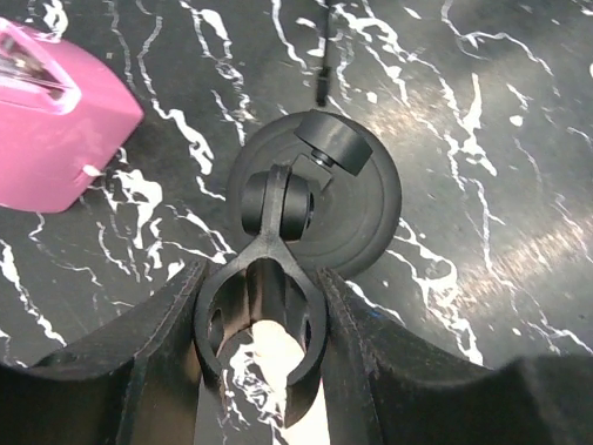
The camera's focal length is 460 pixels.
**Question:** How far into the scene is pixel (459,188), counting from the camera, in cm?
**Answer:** 30.1 cm

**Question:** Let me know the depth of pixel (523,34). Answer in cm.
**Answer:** 29.3 cm

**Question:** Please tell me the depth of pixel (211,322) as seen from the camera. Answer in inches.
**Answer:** 3.7 in

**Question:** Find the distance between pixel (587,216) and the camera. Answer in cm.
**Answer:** 29.2 cm

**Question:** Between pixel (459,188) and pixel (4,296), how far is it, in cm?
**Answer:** 34.5 cm

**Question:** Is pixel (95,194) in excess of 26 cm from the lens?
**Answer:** yes

